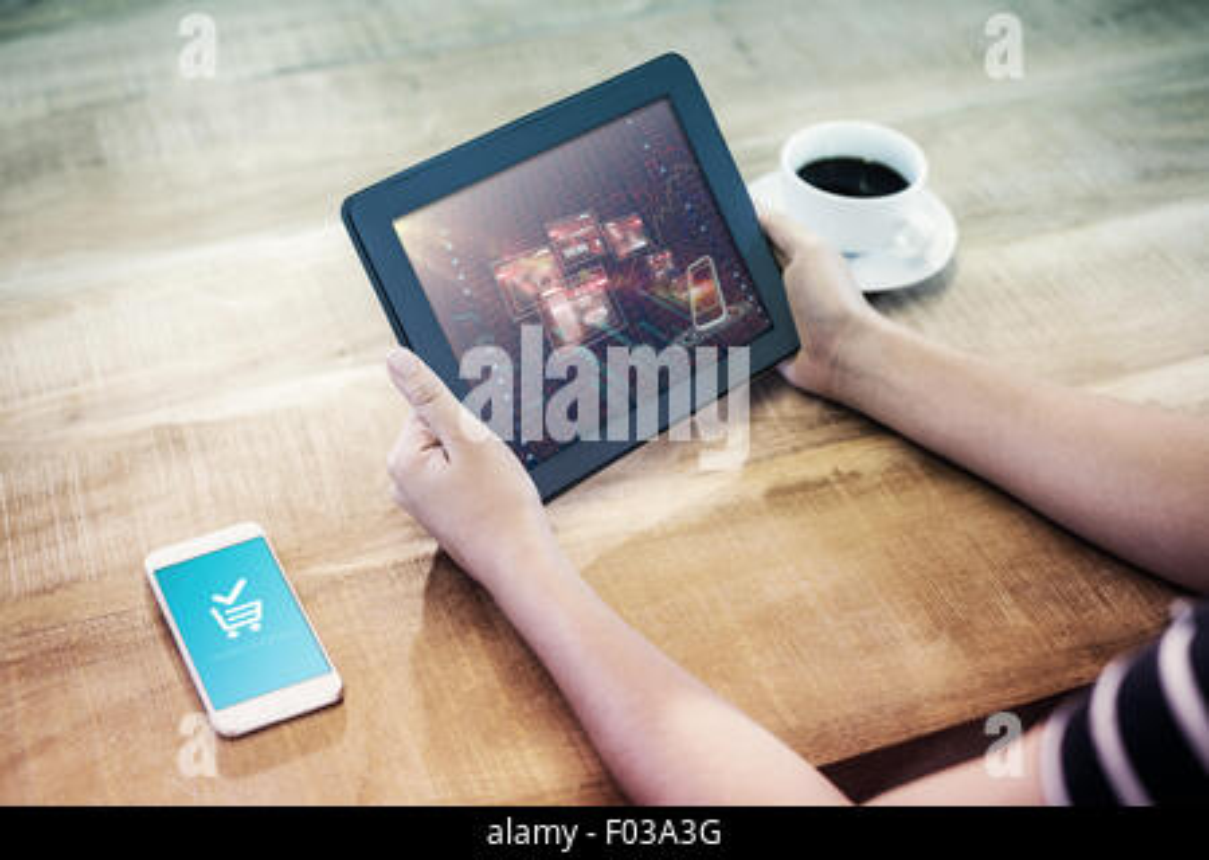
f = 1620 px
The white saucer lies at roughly 44.8 inches from the camera.
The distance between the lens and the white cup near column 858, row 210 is 43.1 inches.
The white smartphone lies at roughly 36.2 inches from the camera.
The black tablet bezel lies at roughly 38.4 inches from the camera.
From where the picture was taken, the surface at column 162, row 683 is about 35.6 inches away.
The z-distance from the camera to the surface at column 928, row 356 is 41.7 inches.
